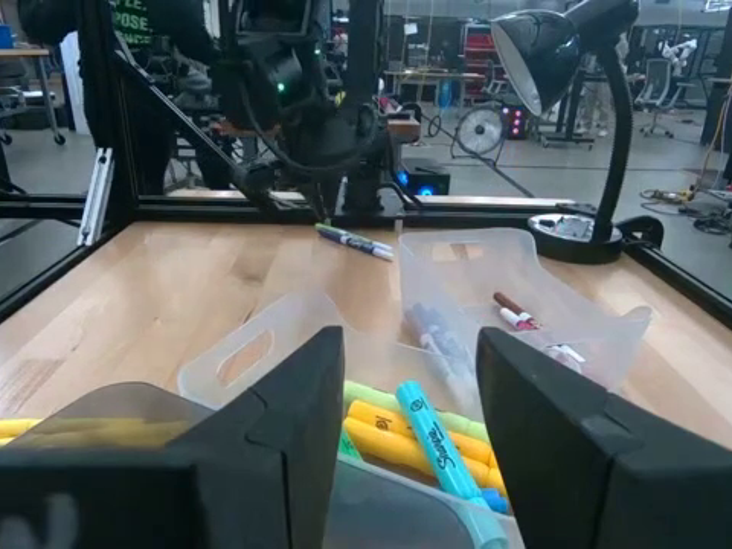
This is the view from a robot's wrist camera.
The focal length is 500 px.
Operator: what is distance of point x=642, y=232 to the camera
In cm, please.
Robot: The depth is 69.9 centimeters.
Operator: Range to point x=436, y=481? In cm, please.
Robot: 28.9 centimeters or so.
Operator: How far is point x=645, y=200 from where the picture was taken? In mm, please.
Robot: Approximately 3491 millimeters.
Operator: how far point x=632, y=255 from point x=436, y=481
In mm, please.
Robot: About 530 millimeters.
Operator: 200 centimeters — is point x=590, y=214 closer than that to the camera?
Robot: Yes.
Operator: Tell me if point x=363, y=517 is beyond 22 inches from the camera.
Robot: No.
